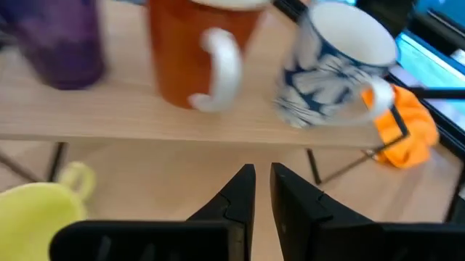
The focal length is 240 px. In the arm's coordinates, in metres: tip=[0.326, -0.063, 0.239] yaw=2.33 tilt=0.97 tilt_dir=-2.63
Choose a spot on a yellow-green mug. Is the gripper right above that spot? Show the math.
Yellow-green mug: at (33, 210)
Spot straight below the gripper: (181, 245)
Error right in the image ≈ -0.153 m
Error up in the image ≈ 0.017 m
Image right, in the arm's axes = (cos(yaw), sin(yaw)) = (cos(2.33), sin(2.33)) = (-0.688, 0.725)
Image up, in the arm's axes = (-sin(yaw), cos(yaw)) = (-0.725, -0.688)
Move = error right · image right + error up · image up = -0.153 · (-0.688, 0.725) + 0.017 · (-0.725, -0.688) = (0.093, -0.123) m
New position = tip + move = (0.326, -0.063) + (0.093, -0.123) = (0.419, -0.186) m
Length of the move = √(0.093² + (-0.123)²) = 0.154 m
Lined up (within 0.02 m)? 0.154 ≥ 0.02, so no
